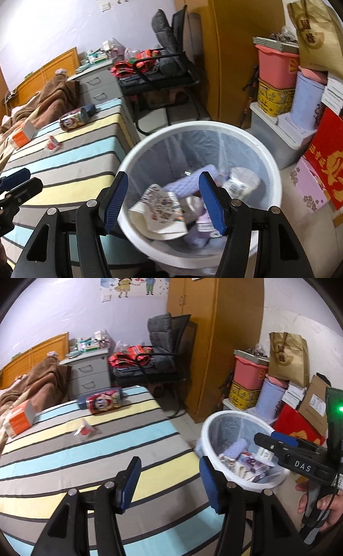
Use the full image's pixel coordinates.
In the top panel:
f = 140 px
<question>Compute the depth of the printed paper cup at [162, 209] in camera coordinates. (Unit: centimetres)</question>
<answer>Approximately 18.5 centimetres</answer>
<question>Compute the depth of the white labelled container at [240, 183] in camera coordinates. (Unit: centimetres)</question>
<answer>Approximately 14.4 centimetres</answer>
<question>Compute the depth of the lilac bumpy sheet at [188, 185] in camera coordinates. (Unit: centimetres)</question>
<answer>Approximately 22.6 centimetres</answer>
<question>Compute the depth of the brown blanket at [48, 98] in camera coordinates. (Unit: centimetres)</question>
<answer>Approximately 71.1 centimetres</answer>
